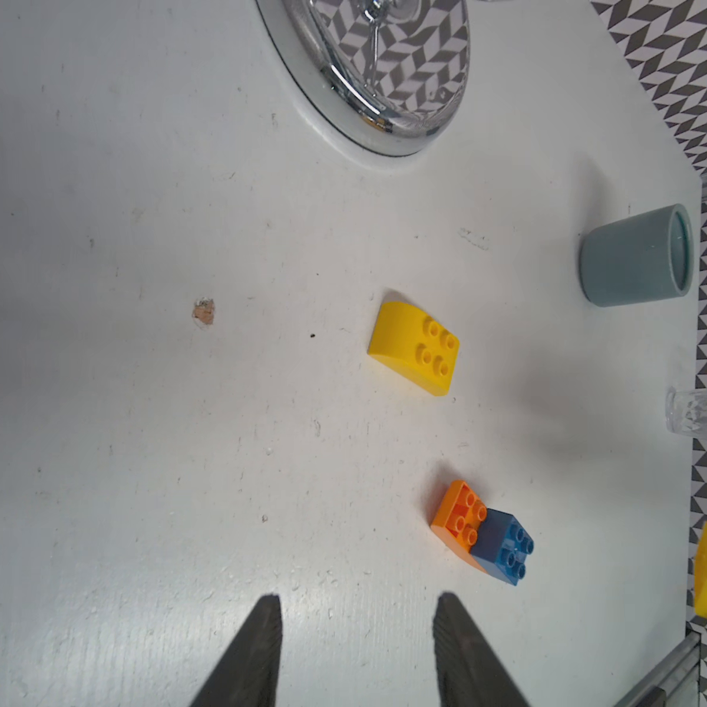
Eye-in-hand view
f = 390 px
<question>Which direction, left or right, would a camera pan that heads away from the grey-blue cup?</question>
<answer>Left.</answer>
<question>A speaker who always confuses left and right asks for 'the left one' of the grey-blue cup and the mounted blue brick at (502, 548) in this picture. Which do they actually want, the mounted blue brick at (502, 548) or the grey-blue cup?</question>
<answer>The grey-blue cup.</answer>
<question>On a crowded shelf, which would be easier to squeeze into a gap, the mounted blue brick at (502, 548) or the grey-blue cup?</question>
<answer>The mounted blue brick.</answer>
<question>Would the claim that the mounted blue brick at (502, 548) is smaller than the grey-blue cup be incorrect for the real objects?</question>
<answer>No.</answer>
<question>Someone ordered these by distance from the lens, farthest first: the yellow lego brick at (412, 347), then the grey-blue cup. Is that correct or wrong?</question>
<answer>Wrong.</answer>
